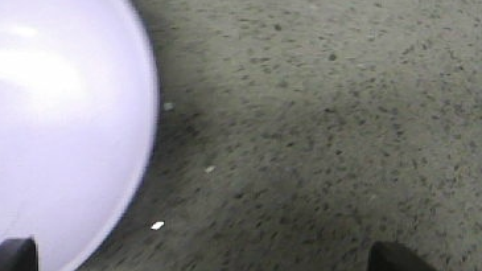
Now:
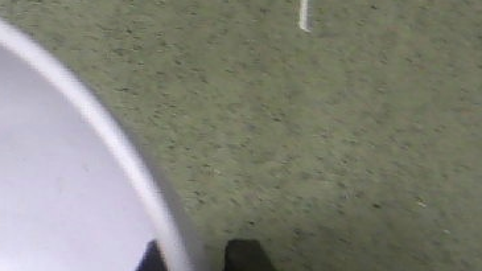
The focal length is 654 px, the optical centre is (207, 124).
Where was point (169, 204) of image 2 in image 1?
moved
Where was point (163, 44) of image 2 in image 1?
[358, 60]
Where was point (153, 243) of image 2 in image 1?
moved
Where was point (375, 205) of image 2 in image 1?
out of view
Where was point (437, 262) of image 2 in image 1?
out of view
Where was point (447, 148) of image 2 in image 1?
out of view
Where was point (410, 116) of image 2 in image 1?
out of view
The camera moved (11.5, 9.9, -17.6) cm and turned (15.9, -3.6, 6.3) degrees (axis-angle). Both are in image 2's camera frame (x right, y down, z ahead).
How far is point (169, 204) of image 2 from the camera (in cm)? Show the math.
In image 1: it moved, so can't triangulate
Depth by eye ≈ 10.7 cm
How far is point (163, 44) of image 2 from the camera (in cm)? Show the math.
In image 1: (358, 60)
Lens distortion: small
With the camera's turn undone = (358, 60) rotated by (-15.9, 3.6, -6.3) degrees = (406, 224)
Parallax in x = 406 - 163 = 243 px
Pixels from centre = 406 - 207 = 199 px
Depth = (focal length * move right - pixels from centre * move ahead) / parallax = (654 * 11.5 - 199 * (-17.6)) / 243 = (7521 - (-3502.4)) / 243 = 11023.4 / 243 = 45.4 cm
